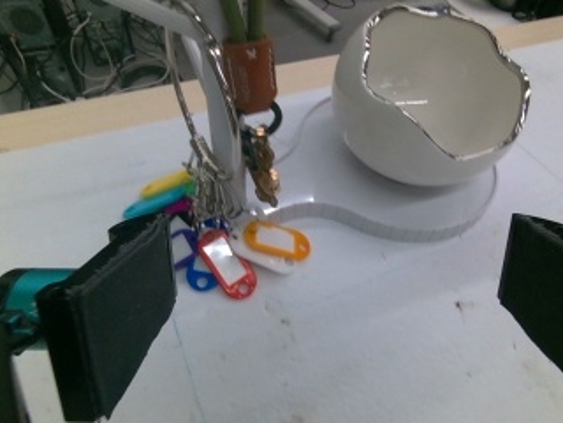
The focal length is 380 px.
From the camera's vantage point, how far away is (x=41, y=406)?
0.660 feet

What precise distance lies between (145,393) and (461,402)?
175 mm

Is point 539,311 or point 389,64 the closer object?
point 539,311

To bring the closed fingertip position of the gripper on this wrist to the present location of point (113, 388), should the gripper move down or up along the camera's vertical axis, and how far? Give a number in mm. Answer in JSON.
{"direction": "down", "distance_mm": 24}

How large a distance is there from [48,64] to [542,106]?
1.393m

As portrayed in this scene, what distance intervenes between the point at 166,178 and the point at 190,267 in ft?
0.269

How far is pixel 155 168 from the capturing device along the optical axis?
30.7 centimetres

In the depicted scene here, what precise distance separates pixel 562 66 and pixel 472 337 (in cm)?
40.5

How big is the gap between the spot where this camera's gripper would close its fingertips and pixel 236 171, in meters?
0.131

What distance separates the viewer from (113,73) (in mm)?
1435

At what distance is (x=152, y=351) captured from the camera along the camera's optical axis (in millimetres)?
220

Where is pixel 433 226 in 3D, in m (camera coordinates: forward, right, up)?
(0.270, 0.110, -0.011)

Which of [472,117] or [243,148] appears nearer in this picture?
[243,148]

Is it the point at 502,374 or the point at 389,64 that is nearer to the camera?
the point at 502,374

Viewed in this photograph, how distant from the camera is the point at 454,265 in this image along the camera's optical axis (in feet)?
0.868

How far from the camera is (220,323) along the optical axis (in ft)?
0.760

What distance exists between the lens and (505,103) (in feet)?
0.880

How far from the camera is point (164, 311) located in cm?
9.2

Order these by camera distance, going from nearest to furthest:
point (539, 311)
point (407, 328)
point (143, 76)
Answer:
point (539, 311)
point (407, 328)
point (143, 76)

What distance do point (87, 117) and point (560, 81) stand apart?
1.688 feet

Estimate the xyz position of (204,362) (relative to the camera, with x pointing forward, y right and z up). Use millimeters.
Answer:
(218, -43, -85)

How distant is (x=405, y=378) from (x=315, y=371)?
2.05 inches

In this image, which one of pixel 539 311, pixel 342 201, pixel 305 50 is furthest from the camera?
pixel 305 50

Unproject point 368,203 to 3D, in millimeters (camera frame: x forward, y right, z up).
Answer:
(278, 64, 6)

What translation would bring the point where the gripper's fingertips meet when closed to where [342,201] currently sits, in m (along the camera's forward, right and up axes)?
(0.164, 0.029, 0.015)

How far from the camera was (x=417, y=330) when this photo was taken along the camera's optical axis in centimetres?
23.4

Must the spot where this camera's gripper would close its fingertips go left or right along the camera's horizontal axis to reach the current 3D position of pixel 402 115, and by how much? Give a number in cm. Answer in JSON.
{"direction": "right", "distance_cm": 5.7}
